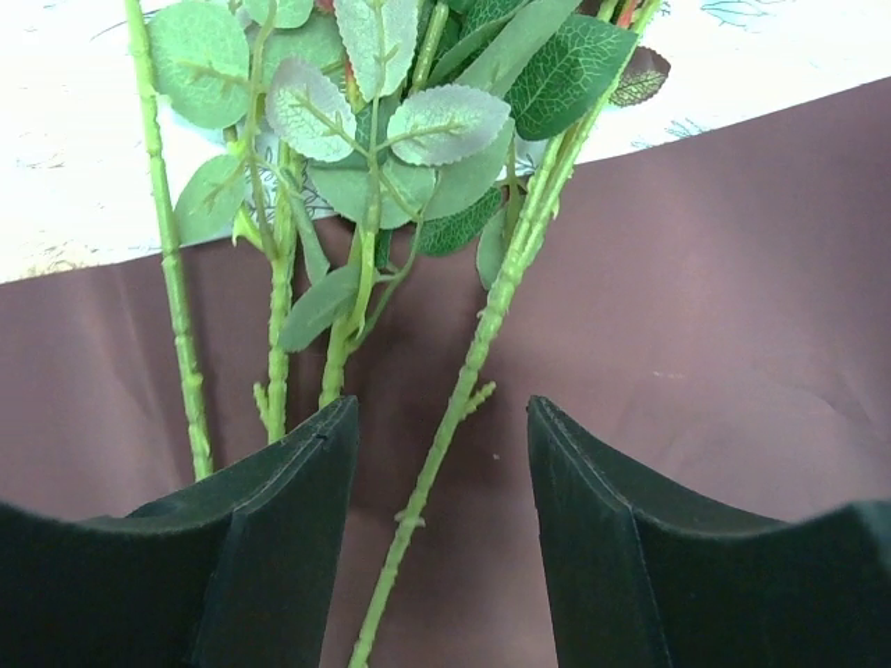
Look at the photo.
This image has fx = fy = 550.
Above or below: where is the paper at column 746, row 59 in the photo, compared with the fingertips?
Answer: above
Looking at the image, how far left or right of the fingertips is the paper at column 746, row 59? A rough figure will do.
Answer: right: 99mm
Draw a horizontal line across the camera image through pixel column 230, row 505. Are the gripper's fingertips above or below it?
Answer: above
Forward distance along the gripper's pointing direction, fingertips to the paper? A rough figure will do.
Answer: approx. 103mm
